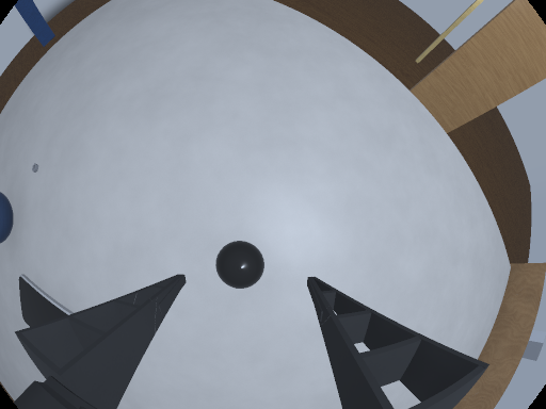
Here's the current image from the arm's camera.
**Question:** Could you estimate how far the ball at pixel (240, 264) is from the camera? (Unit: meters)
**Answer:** It's 0.119 m away.

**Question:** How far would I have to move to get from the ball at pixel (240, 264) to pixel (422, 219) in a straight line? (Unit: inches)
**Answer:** My estimate is 8.0 in.

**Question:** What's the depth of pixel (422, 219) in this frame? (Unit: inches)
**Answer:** The depth is 7.4 in.

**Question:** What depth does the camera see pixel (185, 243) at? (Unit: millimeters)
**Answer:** Depth: 146 mm.

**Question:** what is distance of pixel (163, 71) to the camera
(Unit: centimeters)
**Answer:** Around 16.4 cm.

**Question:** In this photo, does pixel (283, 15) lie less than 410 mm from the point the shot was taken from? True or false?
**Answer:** True

